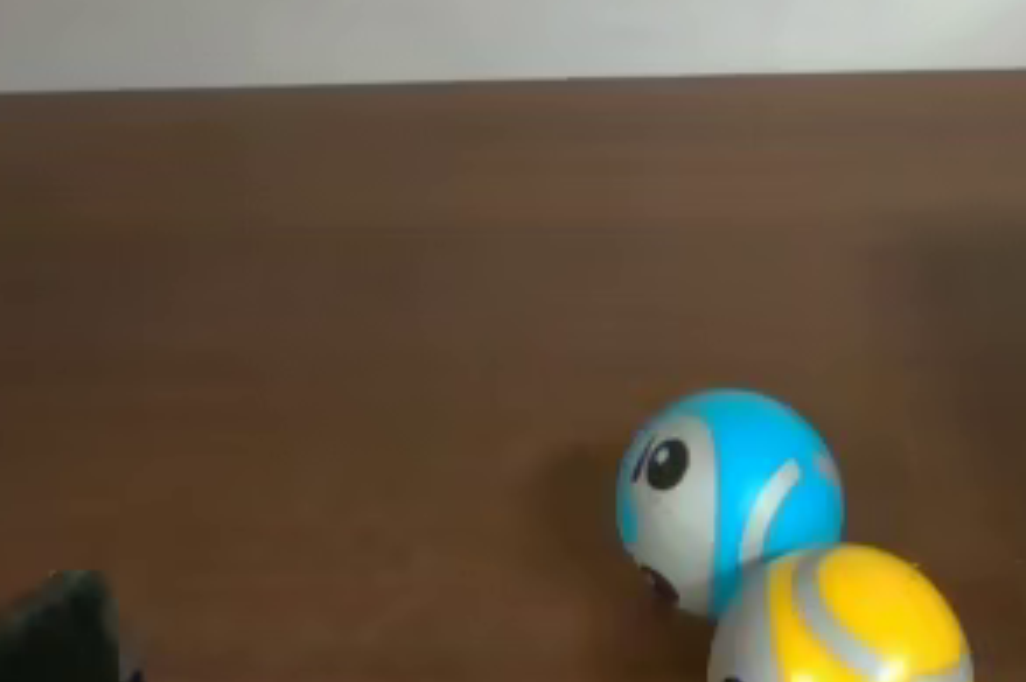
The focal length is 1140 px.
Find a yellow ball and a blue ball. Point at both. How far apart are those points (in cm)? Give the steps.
Yellow ball: pixel (838, 652), depth ≈ 23.3 cm
Blue ball: pixel (730, 484), depth ≈ 27.8 cm
Offset in the image plane ≈ 3.2 cm
Depth offset = 27.8 - 23.3 = 4.5 cm
Total distance = √(offset in the image plane² + depth offset²) = √(3.2² + 4.5²) = 5.5 cm
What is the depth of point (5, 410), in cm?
39.4
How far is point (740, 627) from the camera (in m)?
0.25
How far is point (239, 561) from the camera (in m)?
0.33
